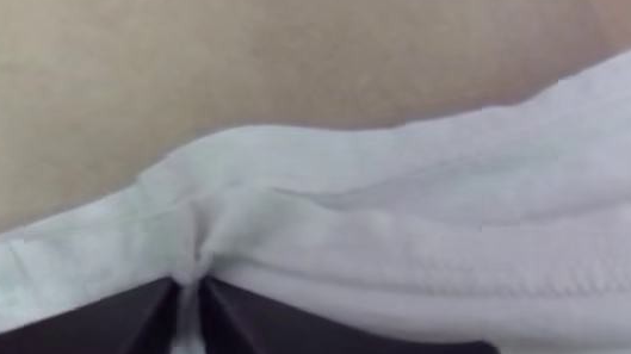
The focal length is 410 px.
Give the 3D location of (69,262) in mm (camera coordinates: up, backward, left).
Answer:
(-25, -100, 68)

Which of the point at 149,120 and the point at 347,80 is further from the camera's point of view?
the point at 347,80

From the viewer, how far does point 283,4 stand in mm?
137

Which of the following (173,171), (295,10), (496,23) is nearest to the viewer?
(173,171)

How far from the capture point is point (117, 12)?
11.9 cm

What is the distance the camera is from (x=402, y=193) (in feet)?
0.446

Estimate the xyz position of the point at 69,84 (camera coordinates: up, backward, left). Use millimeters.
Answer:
(31, -111, 76)

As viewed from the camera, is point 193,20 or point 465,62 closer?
point 193,20

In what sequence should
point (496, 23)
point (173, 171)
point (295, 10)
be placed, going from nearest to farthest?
point (173, 171)
point (295, 10)
point (496, 23)

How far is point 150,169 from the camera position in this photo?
0.114 m

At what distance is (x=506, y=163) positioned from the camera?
0.154 meters

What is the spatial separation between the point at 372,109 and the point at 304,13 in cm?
4.1

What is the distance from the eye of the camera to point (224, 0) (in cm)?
13.1

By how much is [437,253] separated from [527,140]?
0.069 m

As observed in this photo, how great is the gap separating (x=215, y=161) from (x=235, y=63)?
33 mm

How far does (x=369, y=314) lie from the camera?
0.126 meters

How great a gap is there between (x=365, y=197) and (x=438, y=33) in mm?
76

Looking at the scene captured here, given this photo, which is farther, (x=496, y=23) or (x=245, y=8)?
(x=496, y=23)

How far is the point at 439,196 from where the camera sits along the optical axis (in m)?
0.141

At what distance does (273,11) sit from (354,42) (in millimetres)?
31

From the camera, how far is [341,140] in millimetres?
133

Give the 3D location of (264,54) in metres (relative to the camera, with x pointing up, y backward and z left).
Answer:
(0.040, -0.131, 0.016)

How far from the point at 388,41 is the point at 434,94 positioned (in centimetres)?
2.6
